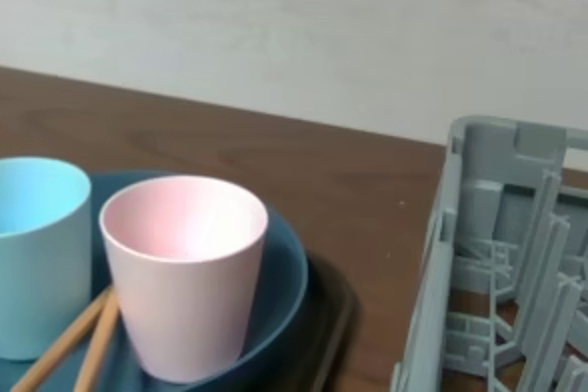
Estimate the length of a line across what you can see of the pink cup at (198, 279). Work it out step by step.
Actual size ~ 6.2 cm
Opposite edges: (113, 279), (257, 279)
Size in the image = 257 - 113 = 144 px
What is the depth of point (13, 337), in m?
0.307
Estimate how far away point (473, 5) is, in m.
0.537
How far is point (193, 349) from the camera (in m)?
0.294
